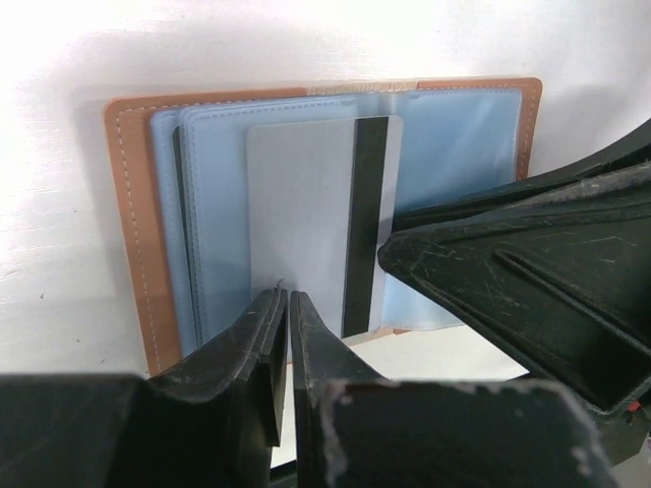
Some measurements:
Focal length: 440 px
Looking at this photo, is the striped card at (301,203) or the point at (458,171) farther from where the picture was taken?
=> The point at (458,171)
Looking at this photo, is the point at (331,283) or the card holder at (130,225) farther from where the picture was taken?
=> The point at (331,283)
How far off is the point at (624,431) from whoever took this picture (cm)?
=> 36.9cm
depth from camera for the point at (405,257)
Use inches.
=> 5.8in
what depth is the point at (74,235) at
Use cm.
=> 12.4cm
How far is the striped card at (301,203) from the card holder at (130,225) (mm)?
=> 53mm
